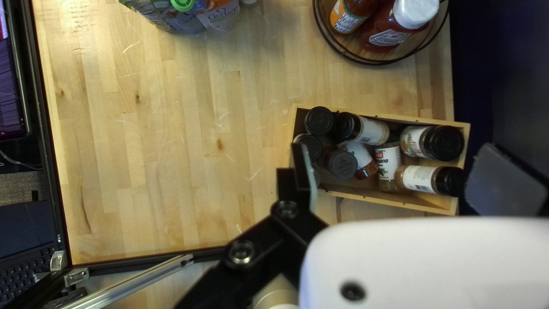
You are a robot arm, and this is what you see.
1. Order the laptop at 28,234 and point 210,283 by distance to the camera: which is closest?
Point 210,283
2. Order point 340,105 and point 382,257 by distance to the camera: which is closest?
Point 382,257
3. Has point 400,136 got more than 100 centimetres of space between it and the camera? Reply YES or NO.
NO
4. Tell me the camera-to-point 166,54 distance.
55.6 centimetres
